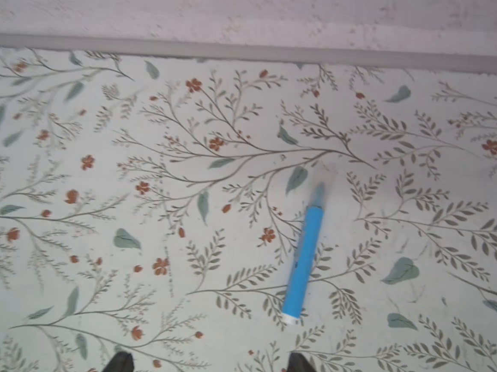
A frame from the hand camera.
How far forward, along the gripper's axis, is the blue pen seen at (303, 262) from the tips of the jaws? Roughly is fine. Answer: 14 centimeters
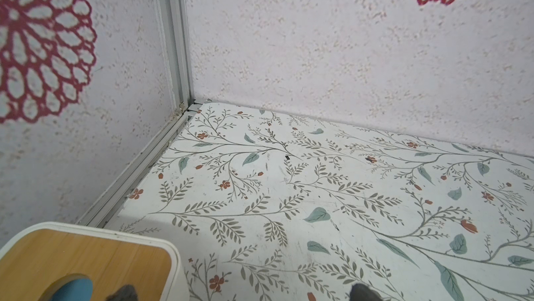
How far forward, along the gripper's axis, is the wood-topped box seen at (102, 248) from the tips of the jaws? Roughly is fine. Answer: 6 centimeters
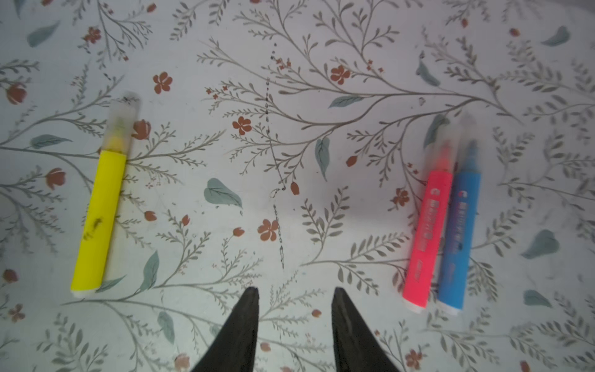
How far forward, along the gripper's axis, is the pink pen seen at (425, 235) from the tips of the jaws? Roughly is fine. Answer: 5 centimeters
